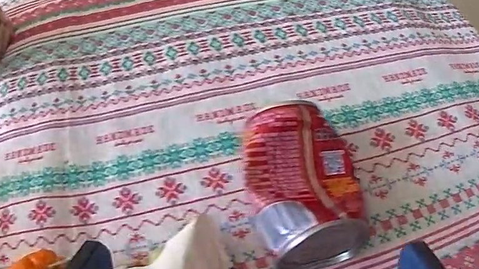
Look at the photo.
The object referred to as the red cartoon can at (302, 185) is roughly 8.8 cm long.
